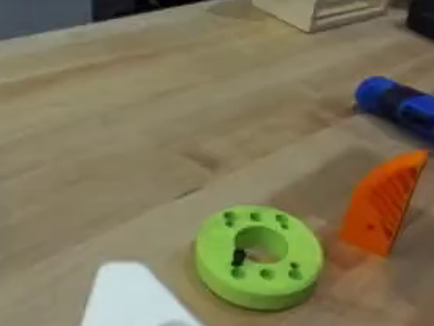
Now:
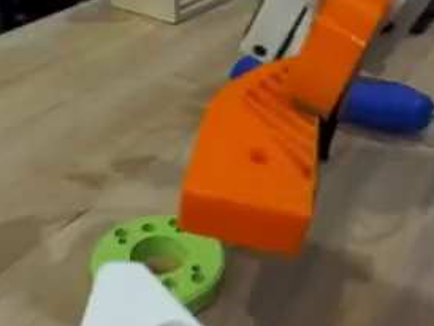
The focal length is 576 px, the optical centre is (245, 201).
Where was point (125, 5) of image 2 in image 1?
[265, 7]
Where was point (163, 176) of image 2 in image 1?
[276, 172]
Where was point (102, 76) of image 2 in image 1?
[233, 68]
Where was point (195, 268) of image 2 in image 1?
[294, 265]
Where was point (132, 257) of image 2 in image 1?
[235, 241]
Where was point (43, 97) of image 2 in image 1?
[176, 76]
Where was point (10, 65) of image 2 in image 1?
[151, 42]
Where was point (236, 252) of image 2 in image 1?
[334, 259]
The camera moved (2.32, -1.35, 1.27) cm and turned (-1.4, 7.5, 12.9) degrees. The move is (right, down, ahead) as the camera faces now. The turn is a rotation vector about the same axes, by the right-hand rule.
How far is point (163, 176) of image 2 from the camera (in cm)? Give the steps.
Same point in image 1: (276, 172)
Lens distortion: small
Without the rotation = (276, 172) rotated by (1.4, -7.5, -12.9) degrees = (192, 160)
Disparity in x = 192 − 163 = 29 px
Pixels from centre = 192 − 245 = -53 px
Depth = (focal length × move right − pixels from centre × move ahead) / disparity = (576 × 2.32 − (-53) × 1.27) / 29 = (1336.32 − (-67.31)) / 29 = 1403.63 / 29 = 48.4 cm
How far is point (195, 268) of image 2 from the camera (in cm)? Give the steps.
Same point in image 1: (294, 265)
Lens distortion: small
Without the rotation = (294, 265) rotated by (1.4, -7.5, -12.9) degrees = (230, 247)
Disparity in x = 230 − 195 = 35 px
Pixels from centre = 230 − 245 = -15 px
Depth = (focal length × move right − pixels from centre × move ahead) / disparity = (576 × 2.32 − (-15) × 1.27) / 35 = (1336.32 − (-19.05)) / 35 = 1355.37 / 35 = 38.7 cm
